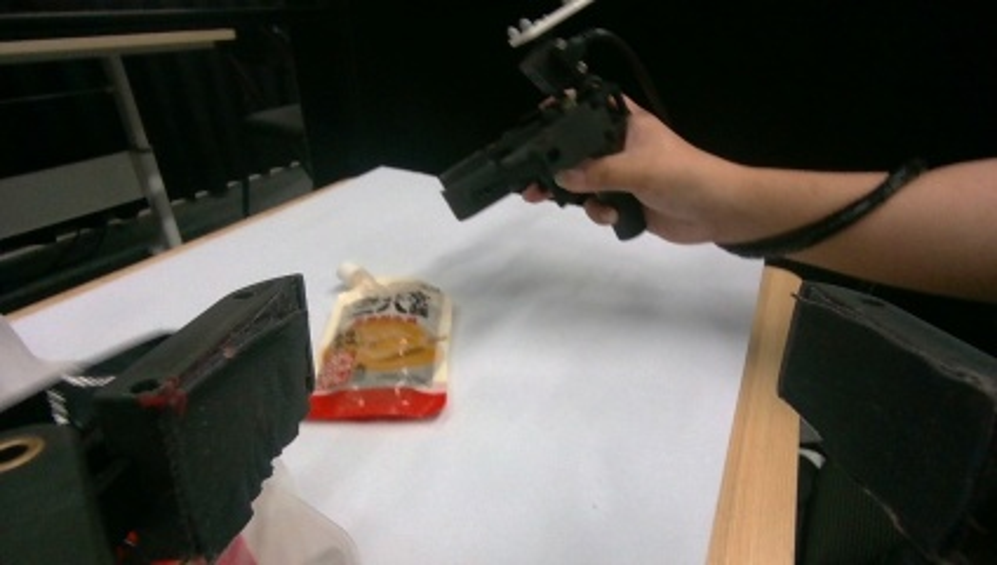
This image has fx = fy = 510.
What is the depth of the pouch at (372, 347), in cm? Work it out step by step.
Physical size ~ 8.8 cm
Edges: (324, 341), (447, 358)
Size in the image = sqrt((447 - 324)**2 + (358 - 341)**2) = 124 px
Depth = focal length * physical size / size in the image = 510 * 8.8 / 124 = 36.2 cm
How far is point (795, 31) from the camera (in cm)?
83.4
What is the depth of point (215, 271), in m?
0.457
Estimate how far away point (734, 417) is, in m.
0.338
